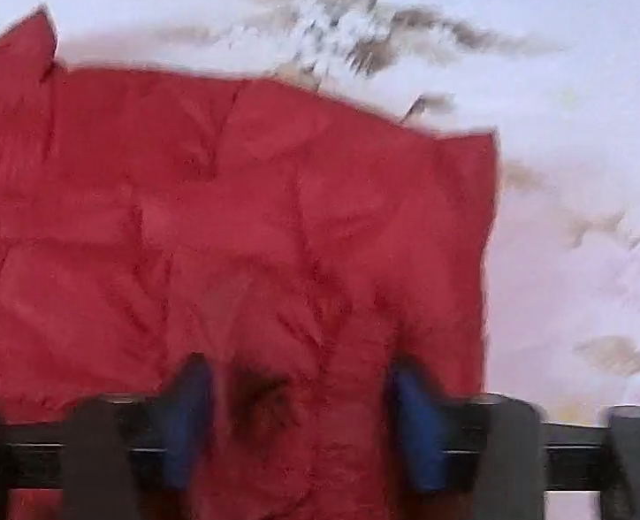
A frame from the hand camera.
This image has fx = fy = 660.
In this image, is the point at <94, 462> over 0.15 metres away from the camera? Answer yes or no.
no
